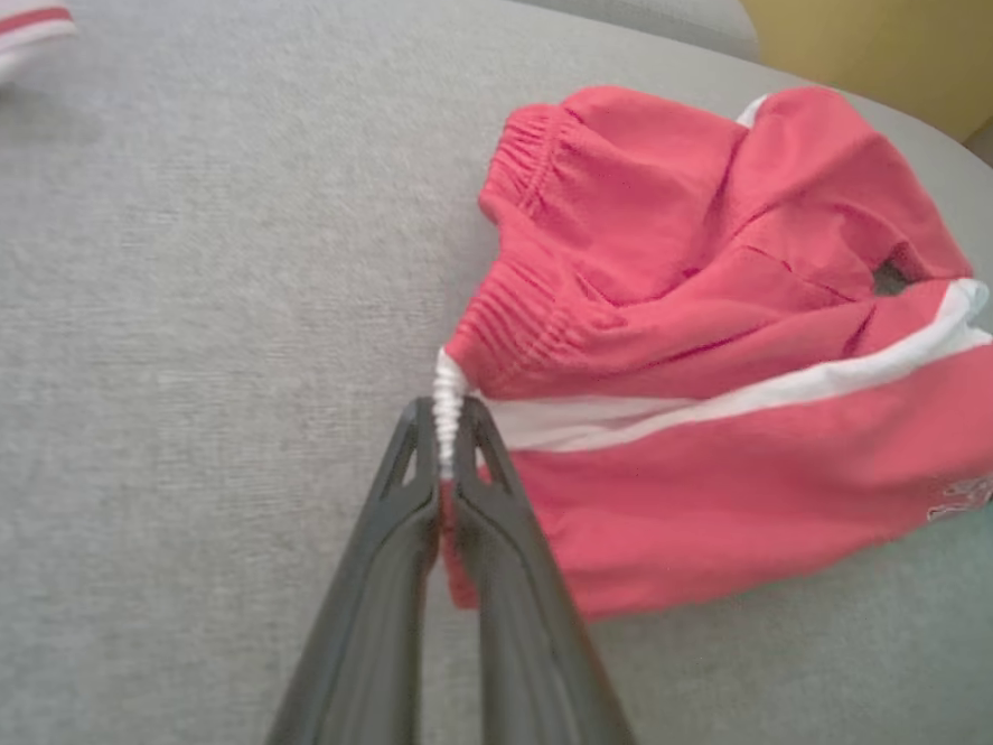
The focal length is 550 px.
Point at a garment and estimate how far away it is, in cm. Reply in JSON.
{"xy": [755, 412], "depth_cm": 14.9}
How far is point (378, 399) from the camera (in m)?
0.160
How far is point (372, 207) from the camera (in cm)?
19.7
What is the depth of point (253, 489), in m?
0.139
